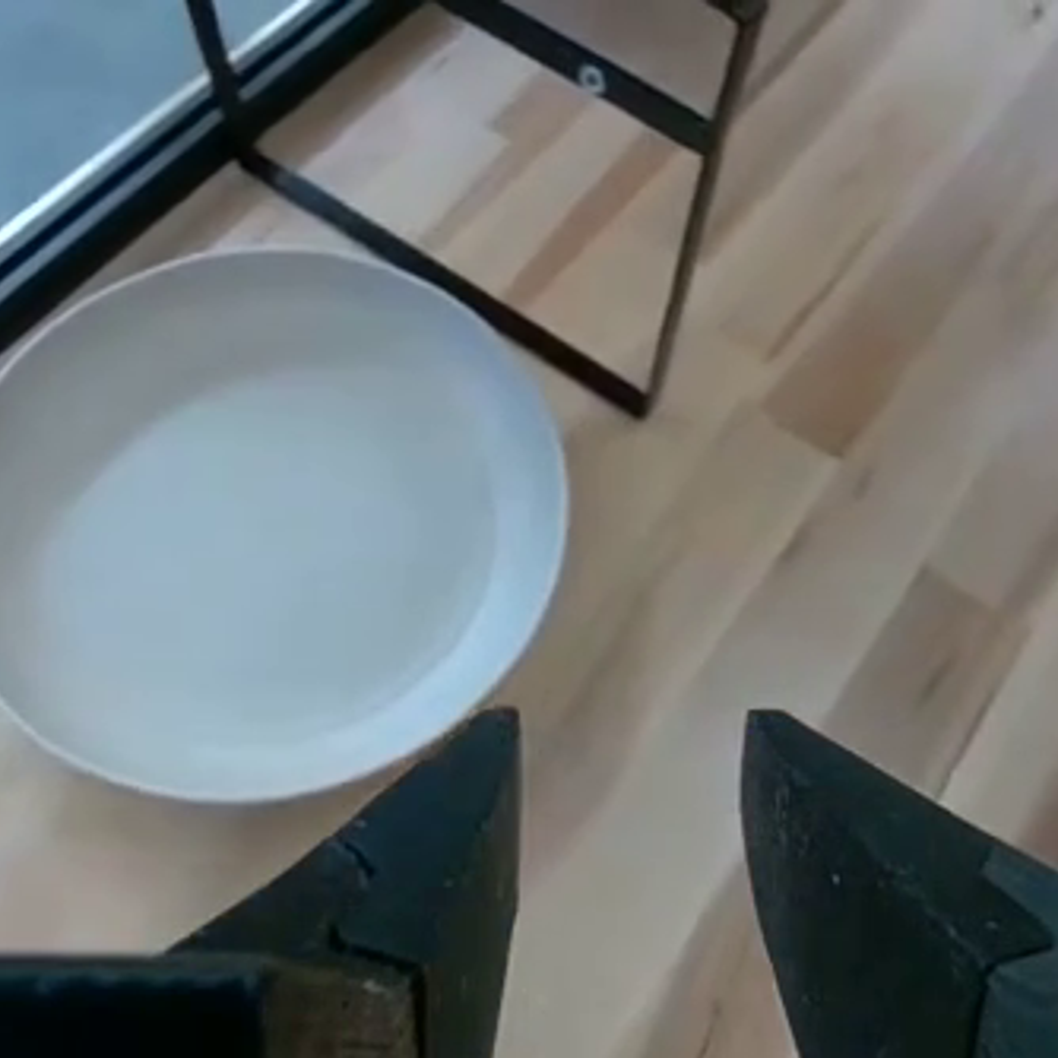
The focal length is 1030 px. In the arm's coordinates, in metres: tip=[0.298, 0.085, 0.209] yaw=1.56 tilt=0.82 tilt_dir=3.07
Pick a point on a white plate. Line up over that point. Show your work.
White plate: at (251, 505)
Spot straight below the gripper: (542, 973)
Error right in the image: about -0.104 m
Error up in the image: about 0.153 m
Image right, in the arm's axes = (cos(yaw), sin(yaw)) = (cos(1.56), sin(1.56)) = (0.011, 1.000)
Image up, in the arm's axes = (-sin(yaw), cos(yaw)) = (-1.000, 0.011)
Move = error right * image right + error up * image up = -0.104 * (0.011, 1.000) + 0.153 * (-1.000, 0.011) = (-0.154, -0.102) m
New position = tip + move = (0.298, 0.085) + (-0.154, -0.102) = (0.144, -0.017) m
Distance to move = sqrt((-0.154)^2 + (-0.102)^2) = 0.185 m
Lined up to begin with (within 0.02 m)? 0.185 >= 0.02, so no
